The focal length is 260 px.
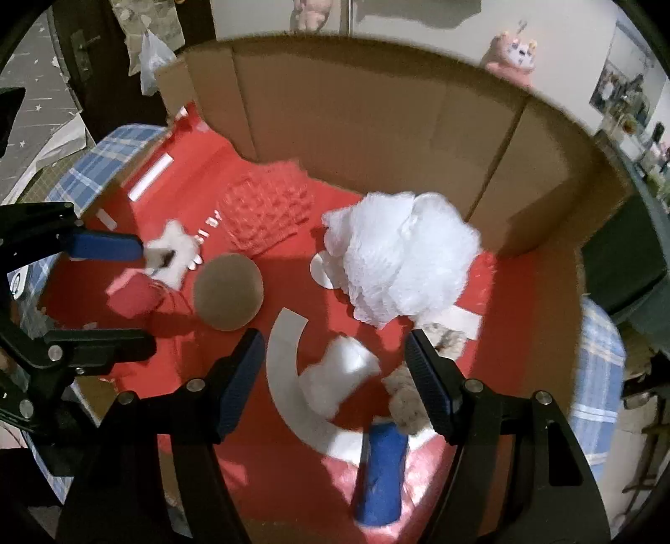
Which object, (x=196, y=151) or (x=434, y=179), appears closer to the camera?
(x=434, y=179)

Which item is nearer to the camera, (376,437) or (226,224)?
(376,437)

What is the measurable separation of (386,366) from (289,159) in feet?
0.643

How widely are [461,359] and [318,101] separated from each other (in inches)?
8.39

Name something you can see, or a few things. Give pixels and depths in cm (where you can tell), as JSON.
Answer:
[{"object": "beige rope toy", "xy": [408, 402]}, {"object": "loofah", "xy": [402, 268], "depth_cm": 13.1}, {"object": "blue cylinder", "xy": [381, 473], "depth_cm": 11.0}]

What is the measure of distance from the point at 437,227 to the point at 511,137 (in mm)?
80

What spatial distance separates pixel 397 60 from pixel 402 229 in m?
0.104

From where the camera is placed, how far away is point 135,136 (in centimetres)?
32.5

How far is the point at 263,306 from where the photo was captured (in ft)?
0.577

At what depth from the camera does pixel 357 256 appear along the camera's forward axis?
0.137m

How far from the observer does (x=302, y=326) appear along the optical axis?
0.169m

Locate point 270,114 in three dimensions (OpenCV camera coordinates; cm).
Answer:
(-5.4, -13.1, 19.0)

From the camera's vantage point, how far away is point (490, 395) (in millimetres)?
64

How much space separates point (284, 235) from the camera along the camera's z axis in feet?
0.612

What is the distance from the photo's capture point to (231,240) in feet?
0.544

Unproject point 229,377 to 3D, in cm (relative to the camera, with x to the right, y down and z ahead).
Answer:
(-3.5, 3.8, 7.8)

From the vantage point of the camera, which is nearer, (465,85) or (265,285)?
(465,85)

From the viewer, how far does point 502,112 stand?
10.6 cm
